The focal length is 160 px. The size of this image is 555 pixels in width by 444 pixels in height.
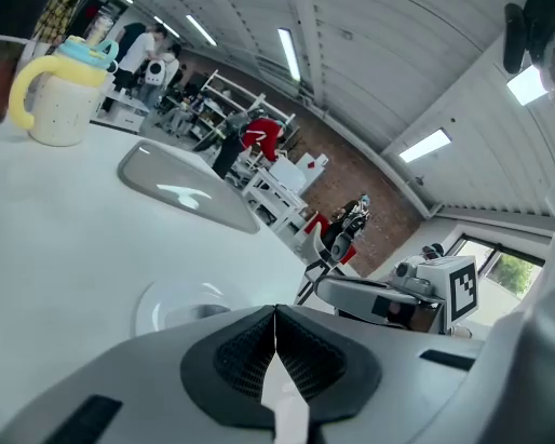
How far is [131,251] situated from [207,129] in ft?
15.468

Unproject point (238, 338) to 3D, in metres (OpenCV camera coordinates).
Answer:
(-0.021, 0.062, 0.075)

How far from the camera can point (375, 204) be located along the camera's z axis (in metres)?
3.591

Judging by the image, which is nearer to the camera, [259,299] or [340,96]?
[259,299]

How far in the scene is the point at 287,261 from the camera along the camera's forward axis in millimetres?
462

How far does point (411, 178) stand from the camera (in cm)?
308.7

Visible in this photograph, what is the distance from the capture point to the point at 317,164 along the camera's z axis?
3303mm

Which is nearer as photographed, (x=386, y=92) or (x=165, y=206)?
(x=165, y=206)

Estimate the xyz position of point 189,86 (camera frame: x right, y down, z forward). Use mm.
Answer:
(-2802, -4336, 3956)

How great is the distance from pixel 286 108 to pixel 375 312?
187.74 inches

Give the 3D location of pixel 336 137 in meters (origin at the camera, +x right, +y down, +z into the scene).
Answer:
(1.446, -2.070, 3.632)

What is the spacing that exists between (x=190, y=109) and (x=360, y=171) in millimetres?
4241

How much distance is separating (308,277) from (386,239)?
3.235 m

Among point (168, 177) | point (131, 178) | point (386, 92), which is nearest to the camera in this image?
point (131, 178)

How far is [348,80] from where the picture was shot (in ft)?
7.288

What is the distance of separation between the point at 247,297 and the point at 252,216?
30.0 centimetres

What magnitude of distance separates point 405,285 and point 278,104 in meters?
4.873

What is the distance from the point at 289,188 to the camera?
181.9 centimetres

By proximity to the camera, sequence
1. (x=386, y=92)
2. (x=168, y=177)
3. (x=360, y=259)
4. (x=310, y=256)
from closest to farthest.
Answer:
(x=168, y=177) → (x=310, y=256) → (x=386, y=92) → (x=360, y=259)

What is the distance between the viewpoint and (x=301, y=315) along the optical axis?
0.085m

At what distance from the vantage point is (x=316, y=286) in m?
0.163

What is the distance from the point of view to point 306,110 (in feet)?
12.133

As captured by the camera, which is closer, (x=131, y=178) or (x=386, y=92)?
(x=131, y=178)
